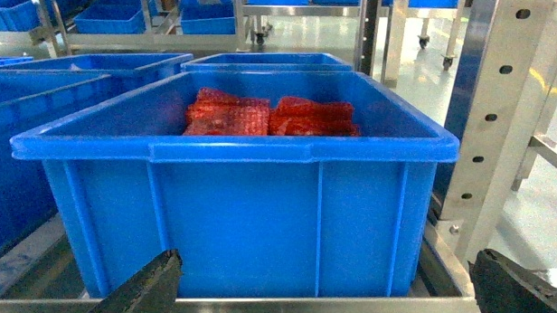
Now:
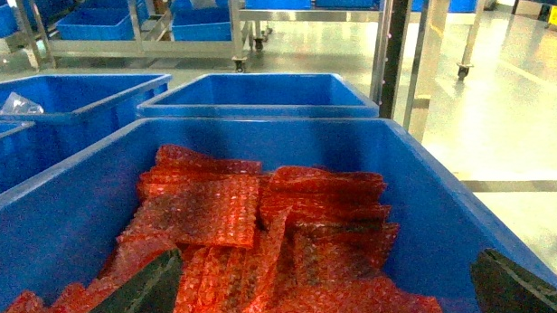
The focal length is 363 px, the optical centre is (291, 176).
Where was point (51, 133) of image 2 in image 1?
[119, 83]
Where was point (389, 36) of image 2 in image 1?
[365, 19]
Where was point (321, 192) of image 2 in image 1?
[310, 113]
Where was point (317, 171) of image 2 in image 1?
[308, 101]
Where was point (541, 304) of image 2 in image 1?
on the gripper
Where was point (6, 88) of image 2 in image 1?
[61, 62]
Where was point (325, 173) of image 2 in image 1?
[313, 102]
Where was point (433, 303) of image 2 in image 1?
hidden
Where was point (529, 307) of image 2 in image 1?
on the gripper
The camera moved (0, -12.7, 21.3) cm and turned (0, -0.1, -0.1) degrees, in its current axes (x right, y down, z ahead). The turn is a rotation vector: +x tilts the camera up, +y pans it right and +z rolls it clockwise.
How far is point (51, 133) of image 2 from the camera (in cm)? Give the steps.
In image 1: (119, 83)
Lens distortion: small
Without the rotation = (119, 83) rotated by (0, 0.1, 0.1) degrees = (120, 83)
Parallax in x = 120 - 51 = 69 px
Pixels from centre = 120 - 291 = -171 px
Depth = (focal length * move right - pixels from centre * move ahead) / parallax = (363 * 0 - (-171) * 21.3) / 69 = (0 - (-3642.3)) / 69 = 3642.3 / 69 = 52.8 cm
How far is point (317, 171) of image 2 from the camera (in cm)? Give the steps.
In image 1: (308, 101)
Lens distortion: small
Without the rotation = (308, 101) rotated by (0, 0.1, 0.1) degrees = (309, 101)
Parallax in y = 101 - 171 = -70 px
Pixels from centre = 101 - 176 = -75 px
Depth = (focal length * move down - pixels from centre * move ahead) / parallax = (363 * (-12.7) - (-75) * 21.3) / (-70) = (-4610.1 - (-1597.5)) / (-70) = -3012.6 / (-70) = 43.0 cm
